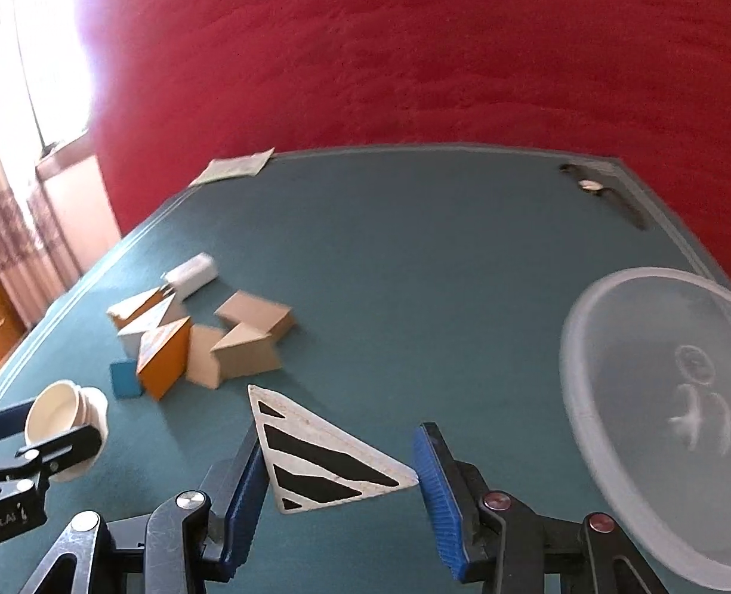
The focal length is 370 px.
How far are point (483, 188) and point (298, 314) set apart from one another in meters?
0.281

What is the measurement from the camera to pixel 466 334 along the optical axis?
0.763 feet

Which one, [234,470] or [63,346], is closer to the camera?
[234,470]

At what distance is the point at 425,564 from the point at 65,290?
7.127ft

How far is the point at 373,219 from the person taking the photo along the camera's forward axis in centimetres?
37.7

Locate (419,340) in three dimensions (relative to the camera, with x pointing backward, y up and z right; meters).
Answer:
(-0.233, -0.028, 0.035)

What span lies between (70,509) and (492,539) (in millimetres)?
241

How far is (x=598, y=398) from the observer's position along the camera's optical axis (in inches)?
6.95

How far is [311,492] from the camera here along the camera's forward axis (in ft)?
0.290

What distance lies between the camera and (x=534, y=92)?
0.494 m

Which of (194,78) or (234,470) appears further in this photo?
(194,78)

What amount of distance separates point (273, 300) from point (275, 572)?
20.3 cm

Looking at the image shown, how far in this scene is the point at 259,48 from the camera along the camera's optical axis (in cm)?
55.0

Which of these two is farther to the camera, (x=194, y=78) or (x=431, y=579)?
(x=194, y=78)

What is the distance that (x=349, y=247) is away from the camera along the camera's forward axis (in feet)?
1.102

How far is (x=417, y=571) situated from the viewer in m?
0.123

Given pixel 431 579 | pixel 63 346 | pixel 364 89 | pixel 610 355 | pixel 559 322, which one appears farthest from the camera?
pixel 364 89

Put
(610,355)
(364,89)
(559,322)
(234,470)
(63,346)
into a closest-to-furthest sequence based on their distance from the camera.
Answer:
(234,470)
(610,355)
(559,322)
(63,346)
(364,89)

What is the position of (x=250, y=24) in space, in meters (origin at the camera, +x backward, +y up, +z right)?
(-0.522, 0.515, -0.198)

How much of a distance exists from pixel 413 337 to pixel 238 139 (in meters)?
0.619

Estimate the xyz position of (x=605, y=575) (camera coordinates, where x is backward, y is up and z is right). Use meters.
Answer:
(-0.045, -0.052, 0.049)

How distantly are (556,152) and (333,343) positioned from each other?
1.706 feet

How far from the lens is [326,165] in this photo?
54.5 centimetres
